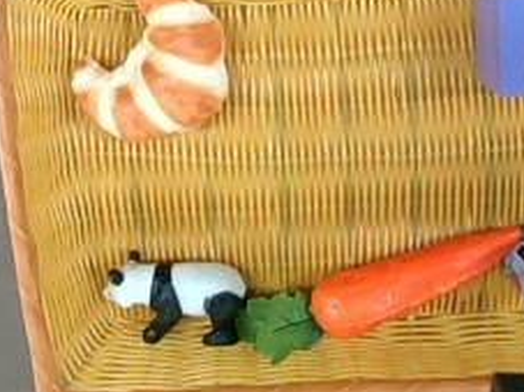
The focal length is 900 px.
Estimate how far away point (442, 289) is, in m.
0.569
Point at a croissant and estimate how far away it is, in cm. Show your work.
Position in the image: (169, 84)
Edge pixels: (112, 135), (208, 9)
Size in pixels = √((208 − 112)² + (135 − 9)²) = 158 px
Physical size ≈ 9.8 cm
Distance = focal length × physical size / size in pixels = 900 × 9.8 / 158 = 55.8 cm
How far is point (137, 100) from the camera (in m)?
0.540
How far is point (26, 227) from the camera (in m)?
0.536
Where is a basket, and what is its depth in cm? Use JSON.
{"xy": [358, 146], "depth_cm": 58.6}
